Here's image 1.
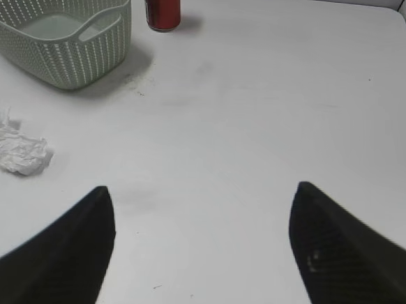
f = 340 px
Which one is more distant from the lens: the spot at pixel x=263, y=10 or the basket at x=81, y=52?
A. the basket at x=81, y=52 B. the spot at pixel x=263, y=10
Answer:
B. the spot at pixel x=263, y=10
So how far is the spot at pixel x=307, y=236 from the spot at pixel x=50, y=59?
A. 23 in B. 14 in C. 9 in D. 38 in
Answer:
B. 14 in
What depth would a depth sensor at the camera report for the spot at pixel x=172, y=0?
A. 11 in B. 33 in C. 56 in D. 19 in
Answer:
D. 19 in
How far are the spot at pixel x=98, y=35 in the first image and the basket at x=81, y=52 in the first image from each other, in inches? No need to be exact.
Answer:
1 in
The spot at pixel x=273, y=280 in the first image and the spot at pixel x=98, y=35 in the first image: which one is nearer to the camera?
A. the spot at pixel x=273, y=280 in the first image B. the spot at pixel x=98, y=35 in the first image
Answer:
A. the spot at pixel x=273, y=280 in the first image
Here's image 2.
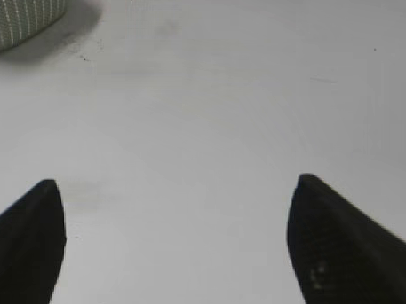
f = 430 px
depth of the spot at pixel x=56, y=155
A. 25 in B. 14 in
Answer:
B. 14 in
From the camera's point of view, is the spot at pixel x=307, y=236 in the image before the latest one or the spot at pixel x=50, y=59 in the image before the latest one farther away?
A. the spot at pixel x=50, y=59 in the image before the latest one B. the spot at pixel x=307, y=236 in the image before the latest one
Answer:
A. the spot at pixel x=50, y=59 in the image before the latest one
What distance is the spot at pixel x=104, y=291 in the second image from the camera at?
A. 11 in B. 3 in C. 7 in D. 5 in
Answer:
A. 11 in
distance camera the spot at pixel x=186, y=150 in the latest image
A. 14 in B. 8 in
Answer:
A. 14 in
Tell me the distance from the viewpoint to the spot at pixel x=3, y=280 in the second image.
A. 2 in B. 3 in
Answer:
B. 3 in
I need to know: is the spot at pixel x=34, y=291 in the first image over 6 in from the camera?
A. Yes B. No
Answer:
B. No
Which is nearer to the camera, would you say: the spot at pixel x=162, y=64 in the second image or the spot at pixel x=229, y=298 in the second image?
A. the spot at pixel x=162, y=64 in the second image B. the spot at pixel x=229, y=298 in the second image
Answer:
B. the spot at pixel x=229, y=298 in the second image
